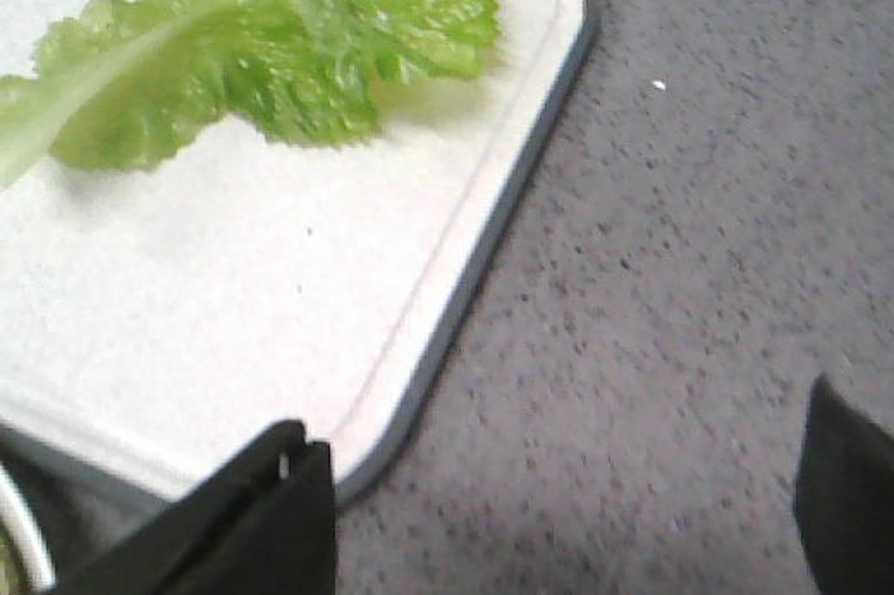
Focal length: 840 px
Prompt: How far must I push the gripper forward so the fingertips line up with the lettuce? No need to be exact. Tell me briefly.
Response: That'd be 18 centimetres.

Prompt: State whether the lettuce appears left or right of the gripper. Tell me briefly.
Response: That's left.

